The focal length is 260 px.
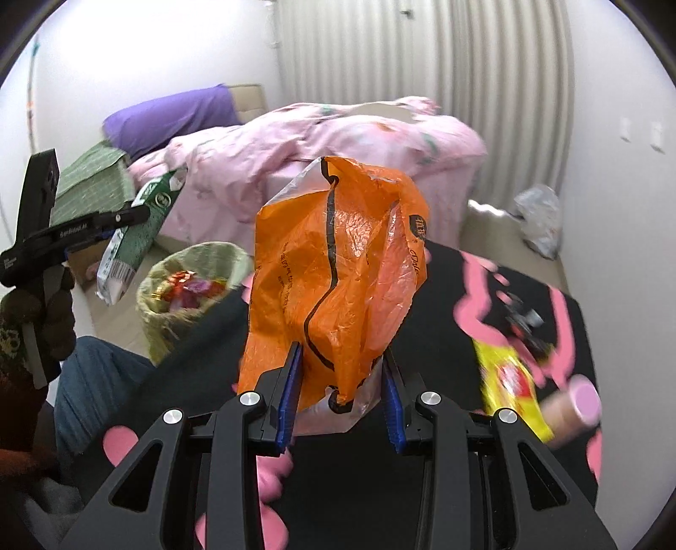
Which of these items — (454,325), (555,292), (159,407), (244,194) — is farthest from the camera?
(244,194)

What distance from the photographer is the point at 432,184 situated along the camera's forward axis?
1.657ft

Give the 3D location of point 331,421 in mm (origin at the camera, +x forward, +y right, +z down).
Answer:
(97, -3, 56)

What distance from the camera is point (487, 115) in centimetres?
145.2

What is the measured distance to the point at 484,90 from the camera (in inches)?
52.80

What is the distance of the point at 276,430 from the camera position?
0.217ft

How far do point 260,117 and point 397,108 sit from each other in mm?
412

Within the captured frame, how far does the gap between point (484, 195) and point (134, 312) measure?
2553mm

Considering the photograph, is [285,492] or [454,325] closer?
[285,492]

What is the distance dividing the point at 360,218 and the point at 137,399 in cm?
28.1

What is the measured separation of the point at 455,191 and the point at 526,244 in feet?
3.942

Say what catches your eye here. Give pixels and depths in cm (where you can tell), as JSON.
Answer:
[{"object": "pink-lidded cup", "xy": [570, 402]}, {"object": "crumpled orange plastic bag", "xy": [338, 270], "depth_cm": 10.4}, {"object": "yellow snack packet", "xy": [511, 380], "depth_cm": 21.7}, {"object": "grey bag", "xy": [540, 220], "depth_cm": 125.8}, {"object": "small dark wrapper", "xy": [523, 317]}]

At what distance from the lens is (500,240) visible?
4.825 feet

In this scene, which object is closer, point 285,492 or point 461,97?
point 285,492

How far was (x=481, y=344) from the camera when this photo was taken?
262 mm

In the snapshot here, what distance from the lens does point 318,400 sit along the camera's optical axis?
0.098 m

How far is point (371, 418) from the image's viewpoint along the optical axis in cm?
21.3

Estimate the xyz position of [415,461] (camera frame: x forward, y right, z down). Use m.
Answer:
(0.180, 0.066, 0.152)
